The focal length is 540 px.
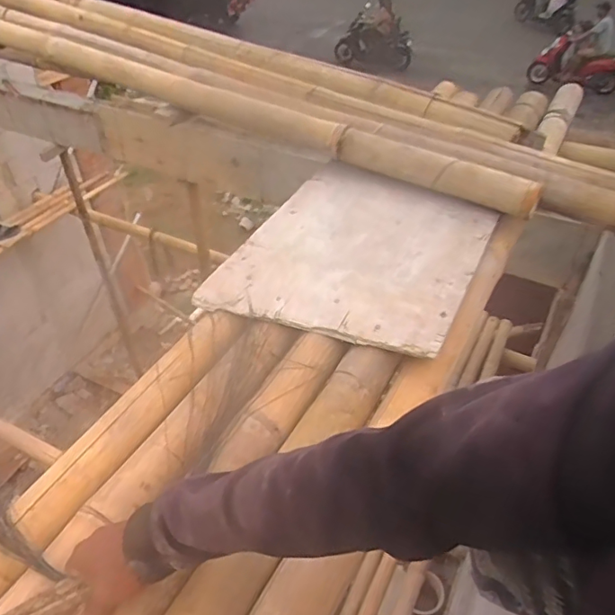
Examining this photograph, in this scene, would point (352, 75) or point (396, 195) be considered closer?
point (396, 195)

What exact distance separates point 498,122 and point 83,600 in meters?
1.069

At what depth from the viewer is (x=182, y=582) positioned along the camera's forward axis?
0.540 m

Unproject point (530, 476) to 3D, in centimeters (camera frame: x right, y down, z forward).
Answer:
(11.1, 8.4, 26.7)

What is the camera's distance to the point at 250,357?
0.767 m

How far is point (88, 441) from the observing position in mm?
681

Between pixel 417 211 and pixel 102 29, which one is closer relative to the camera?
pixel 417 211

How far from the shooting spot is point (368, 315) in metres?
0.800

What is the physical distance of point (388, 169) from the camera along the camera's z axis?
40.88 inches

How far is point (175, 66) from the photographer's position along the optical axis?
52.22 inches

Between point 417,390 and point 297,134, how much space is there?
657 mm

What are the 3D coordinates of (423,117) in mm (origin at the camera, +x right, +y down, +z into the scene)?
(243, -397, 1122)

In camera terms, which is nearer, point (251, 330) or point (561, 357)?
point (251, 330)

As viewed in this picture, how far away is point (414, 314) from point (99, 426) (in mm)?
462

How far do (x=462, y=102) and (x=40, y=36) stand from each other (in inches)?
43.59

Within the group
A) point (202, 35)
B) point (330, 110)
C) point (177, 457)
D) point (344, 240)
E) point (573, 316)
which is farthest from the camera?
point (573, 316)

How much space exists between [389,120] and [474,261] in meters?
0.405

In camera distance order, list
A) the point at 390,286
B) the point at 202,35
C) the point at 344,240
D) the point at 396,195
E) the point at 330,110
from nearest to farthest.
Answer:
the point at 390,286 → the point at 344,240 → the point at 396,195 → the point at 330,110 → the point at 202,35

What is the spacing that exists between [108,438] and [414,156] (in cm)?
71.5

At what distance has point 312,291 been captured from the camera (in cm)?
84.4

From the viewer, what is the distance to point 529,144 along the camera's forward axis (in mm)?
1033

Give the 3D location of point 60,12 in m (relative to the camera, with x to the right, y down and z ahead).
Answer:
(-0.740, -0.885, 1.611)

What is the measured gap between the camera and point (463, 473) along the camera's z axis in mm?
294
